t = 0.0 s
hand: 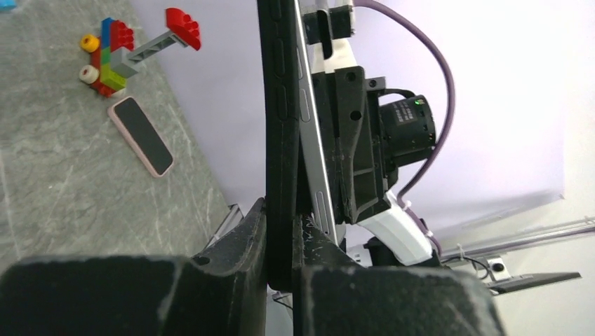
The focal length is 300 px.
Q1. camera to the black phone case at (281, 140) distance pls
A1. 107 mm.

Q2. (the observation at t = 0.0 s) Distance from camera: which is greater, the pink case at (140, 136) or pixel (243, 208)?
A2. Pixel (243, 208).

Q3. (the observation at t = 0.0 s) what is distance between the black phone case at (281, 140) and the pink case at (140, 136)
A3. 529 mm.

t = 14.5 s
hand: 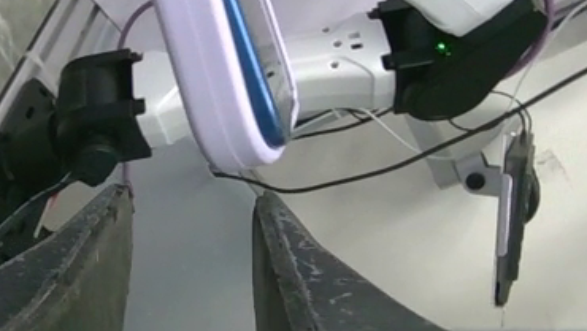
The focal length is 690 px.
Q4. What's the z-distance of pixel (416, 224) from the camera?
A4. 1278 mm.

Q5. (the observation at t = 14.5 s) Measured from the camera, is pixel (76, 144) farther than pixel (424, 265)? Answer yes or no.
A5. No.

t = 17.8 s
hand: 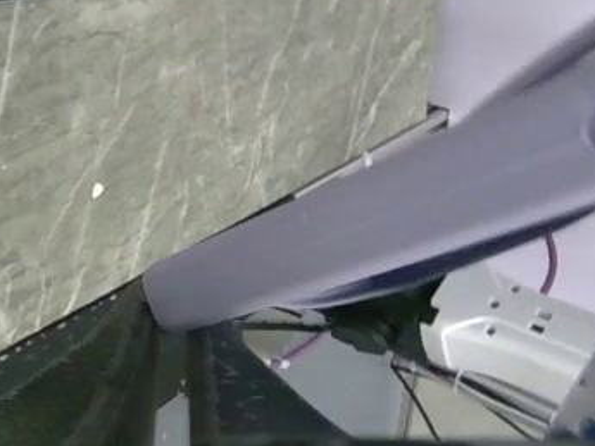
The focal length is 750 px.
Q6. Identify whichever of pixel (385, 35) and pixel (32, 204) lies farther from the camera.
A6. Pixel (385, 35).

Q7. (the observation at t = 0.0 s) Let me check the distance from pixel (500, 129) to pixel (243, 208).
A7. 706 mm.

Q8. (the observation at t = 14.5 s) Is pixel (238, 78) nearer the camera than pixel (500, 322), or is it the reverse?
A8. Pixel (238, 78).

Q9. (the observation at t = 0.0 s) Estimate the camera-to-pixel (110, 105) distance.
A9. 520 mm.

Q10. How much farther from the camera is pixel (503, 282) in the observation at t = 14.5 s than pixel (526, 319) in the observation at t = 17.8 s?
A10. 212 mm.

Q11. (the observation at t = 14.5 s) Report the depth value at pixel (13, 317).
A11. 76 mm.

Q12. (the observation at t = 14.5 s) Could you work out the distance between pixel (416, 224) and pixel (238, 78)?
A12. 1166 mm.

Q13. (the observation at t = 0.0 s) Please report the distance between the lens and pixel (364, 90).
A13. 215 mm.

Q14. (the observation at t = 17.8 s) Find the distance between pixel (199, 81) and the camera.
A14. 468 mm.

